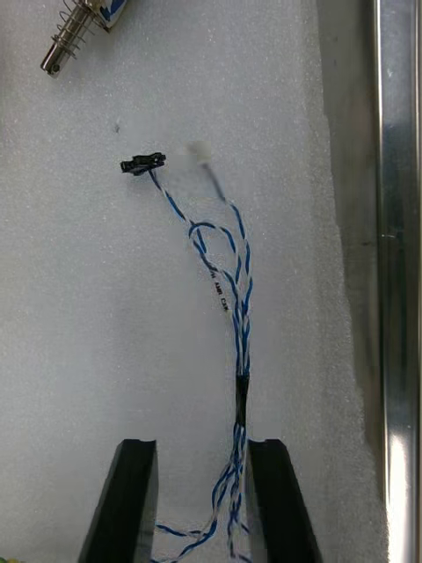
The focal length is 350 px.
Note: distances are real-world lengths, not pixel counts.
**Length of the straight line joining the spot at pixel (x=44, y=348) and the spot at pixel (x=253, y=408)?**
8.5 cm

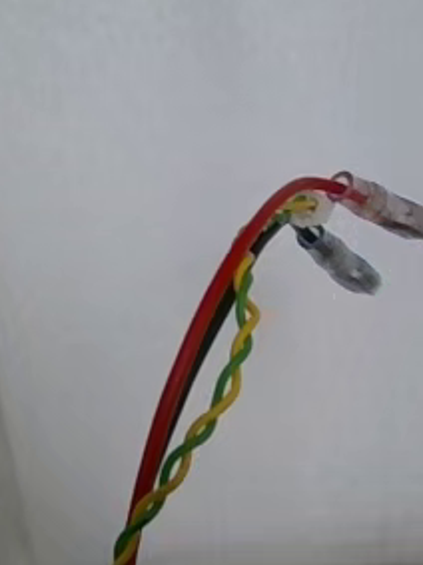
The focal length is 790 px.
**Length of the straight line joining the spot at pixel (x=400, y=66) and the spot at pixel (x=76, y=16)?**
7.8 cm

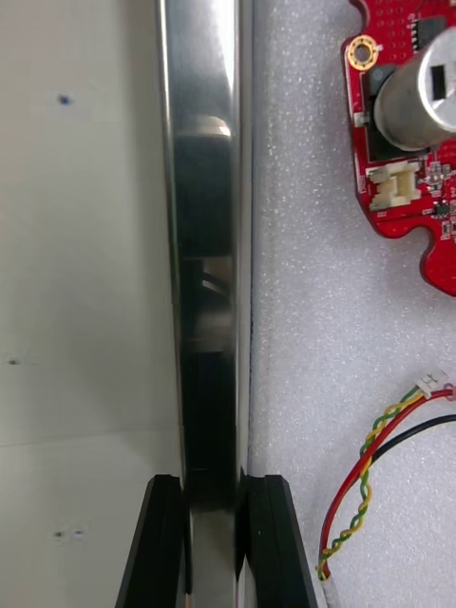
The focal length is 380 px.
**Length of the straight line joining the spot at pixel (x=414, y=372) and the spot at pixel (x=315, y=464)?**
4.8 cm

